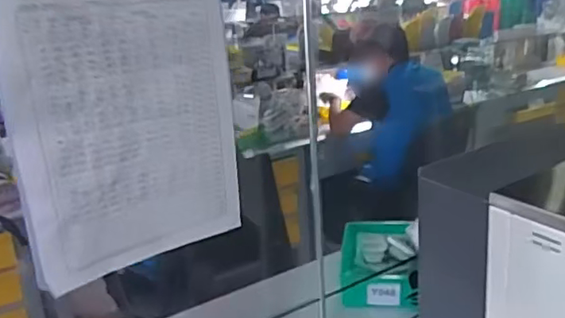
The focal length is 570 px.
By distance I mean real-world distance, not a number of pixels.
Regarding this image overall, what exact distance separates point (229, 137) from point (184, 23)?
130 millimetres

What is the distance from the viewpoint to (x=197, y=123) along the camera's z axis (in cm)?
61.7

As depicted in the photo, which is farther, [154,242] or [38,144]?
[154,242]

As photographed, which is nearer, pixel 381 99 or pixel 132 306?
pixel 132 306

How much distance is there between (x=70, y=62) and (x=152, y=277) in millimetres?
1446

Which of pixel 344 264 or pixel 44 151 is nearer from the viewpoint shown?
pixel 44 151

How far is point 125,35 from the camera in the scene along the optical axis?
55.6 cm

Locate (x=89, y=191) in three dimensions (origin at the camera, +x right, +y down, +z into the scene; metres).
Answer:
(-0.182, 0.031, 0.571)

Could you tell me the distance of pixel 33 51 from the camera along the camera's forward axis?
51.8 cm

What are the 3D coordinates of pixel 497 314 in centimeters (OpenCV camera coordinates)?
(22.1, 16.0, 58.0)

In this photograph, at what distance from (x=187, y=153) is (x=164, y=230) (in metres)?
0.09

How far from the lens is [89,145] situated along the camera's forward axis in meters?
0.56

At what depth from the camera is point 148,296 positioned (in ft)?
6.73

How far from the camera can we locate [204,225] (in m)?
0.65

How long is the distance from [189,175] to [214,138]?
0.05 m

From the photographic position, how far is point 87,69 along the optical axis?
0.54 metres

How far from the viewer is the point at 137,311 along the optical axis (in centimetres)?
215.3

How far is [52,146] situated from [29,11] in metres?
0.12

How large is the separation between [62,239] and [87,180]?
58 millimetres

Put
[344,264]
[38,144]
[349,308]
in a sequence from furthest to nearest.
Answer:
1. [344,264]
2. [349,308]
3. [38,144]

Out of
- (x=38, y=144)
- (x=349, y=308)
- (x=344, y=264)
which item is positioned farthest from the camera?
(x=344, y=264)

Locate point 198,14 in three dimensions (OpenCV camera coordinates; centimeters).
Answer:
(-8.5, -14.8, 59.3)

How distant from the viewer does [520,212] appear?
0.52 meters
